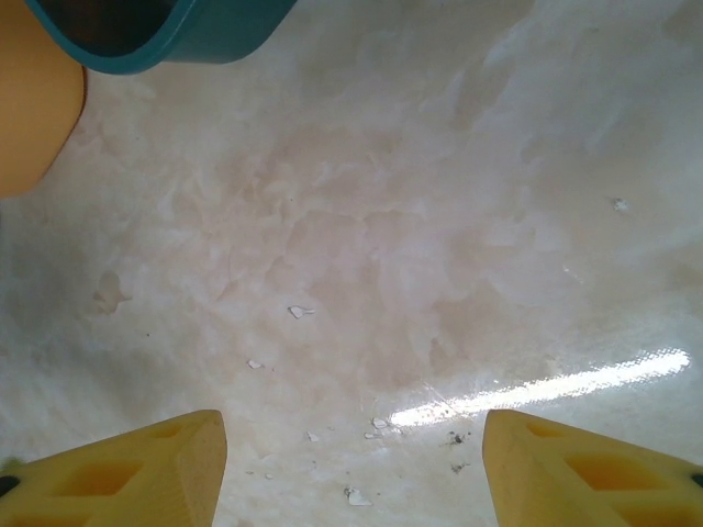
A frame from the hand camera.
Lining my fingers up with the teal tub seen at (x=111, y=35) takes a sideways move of 10 cm to the left.
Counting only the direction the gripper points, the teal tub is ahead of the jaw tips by 13 cm.
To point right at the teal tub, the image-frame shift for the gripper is up.
